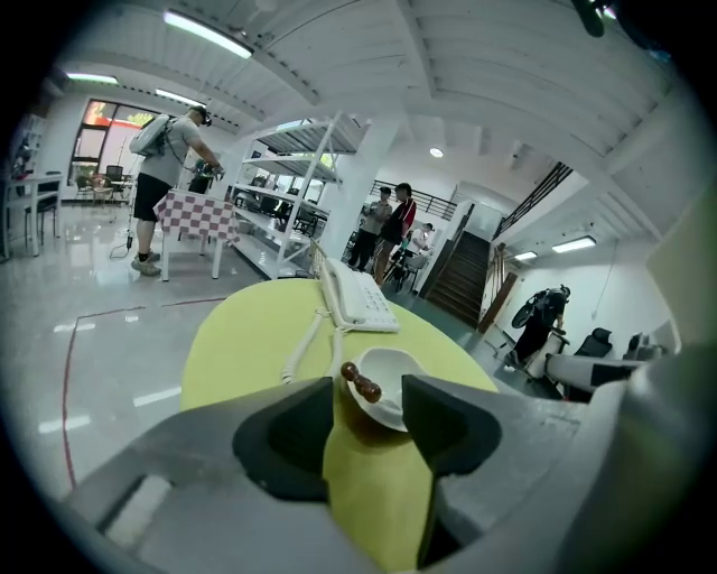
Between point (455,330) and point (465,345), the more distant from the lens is point (455,330).
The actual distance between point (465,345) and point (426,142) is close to 6.9 m.
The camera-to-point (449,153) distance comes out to 4.7 m.
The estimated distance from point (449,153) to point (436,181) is 1.2 m.
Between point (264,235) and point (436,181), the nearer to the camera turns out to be point (264,235).
